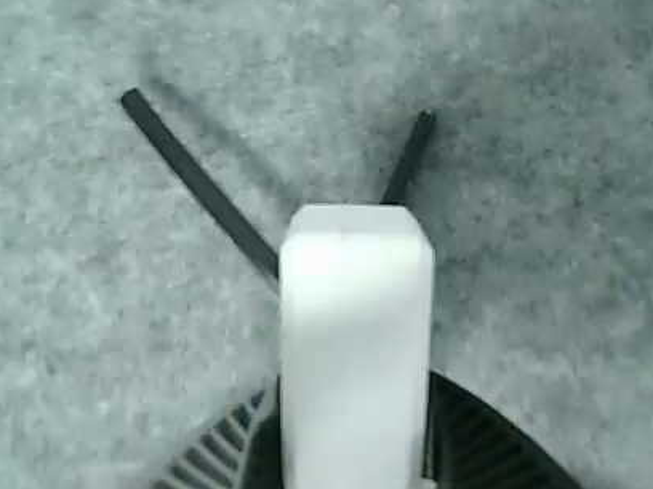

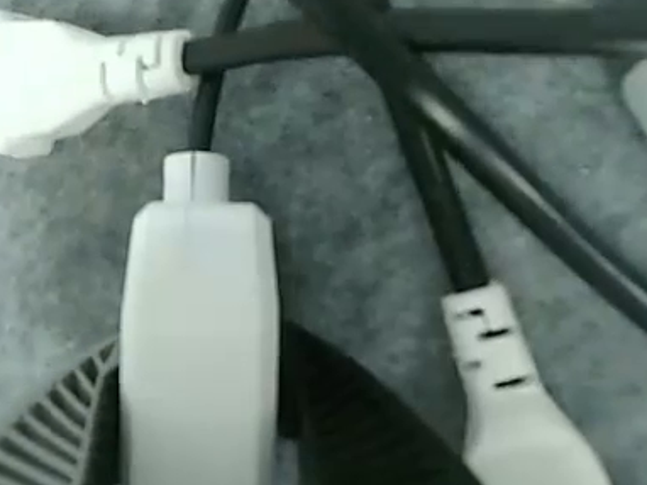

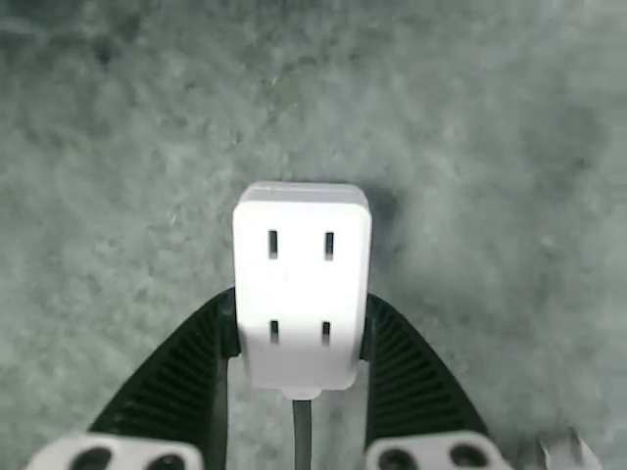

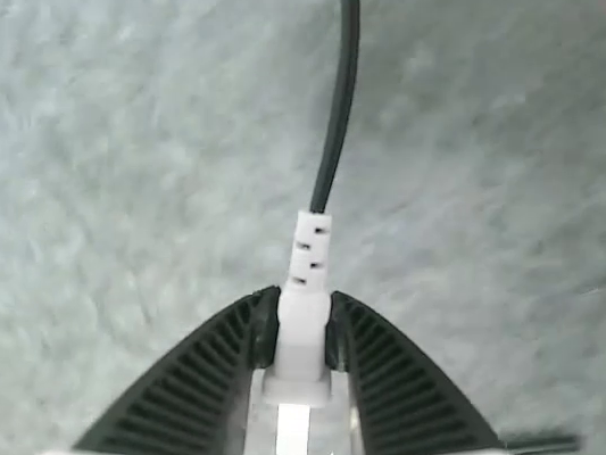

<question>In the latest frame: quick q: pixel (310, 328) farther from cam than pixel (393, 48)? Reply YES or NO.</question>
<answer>NO</answer>
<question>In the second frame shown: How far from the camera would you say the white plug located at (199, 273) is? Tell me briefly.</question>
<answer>Maybe 97 mm.</answer>
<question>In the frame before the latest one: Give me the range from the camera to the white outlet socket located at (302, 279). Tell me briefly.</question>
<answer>106 mm from the camera.</answer>
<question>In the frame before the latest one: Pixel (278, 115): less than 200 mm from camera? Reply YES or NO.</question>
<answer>YES</answer>
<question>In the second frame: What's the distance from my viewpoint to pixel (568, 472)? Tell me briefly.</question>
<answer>Roughly 110 mm from the viewpoint.</answer>
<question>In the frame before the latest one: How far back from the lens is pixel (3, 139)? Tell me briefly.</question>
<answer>Maybe 116 mm.</answer>
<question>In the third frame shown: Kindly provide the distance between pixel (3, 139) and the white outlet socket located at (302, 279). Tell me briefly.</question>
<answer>Estimated: 87 mm.</answer>
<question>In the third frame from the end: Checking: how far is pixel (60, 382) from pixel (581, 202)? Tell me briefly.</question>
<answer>About 81 mm, straight-line.</answer>
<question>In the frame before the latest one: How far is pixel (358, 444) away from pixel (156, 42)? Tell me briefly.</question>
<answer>approx 141 mm</answer>
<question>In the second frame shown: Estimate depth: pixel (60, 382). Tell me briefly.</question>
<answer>105 mm.</answer>
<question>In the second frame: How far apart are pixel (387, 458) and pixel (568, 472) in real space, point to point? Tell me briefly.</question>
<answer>Just about 31 mm.</answer>
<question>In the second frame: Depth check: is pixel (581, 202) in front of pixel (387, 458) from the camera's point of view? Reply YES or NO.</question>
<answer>NO</answer>
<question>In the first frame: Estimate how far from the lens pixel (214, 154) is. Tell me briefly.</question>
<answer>162 mm.</answer>
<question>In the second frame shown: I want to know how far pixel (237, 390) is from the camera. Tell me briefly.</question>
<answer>Around 96 mm.</answer>
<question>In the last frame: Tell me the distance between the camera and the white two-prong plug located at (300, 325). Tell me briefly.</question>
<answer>About 122 mm.</answer>
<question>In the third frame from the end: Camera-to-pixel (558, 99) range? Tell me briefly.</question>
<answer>The camera is 119 mm from pixel (558, 99).</answer>
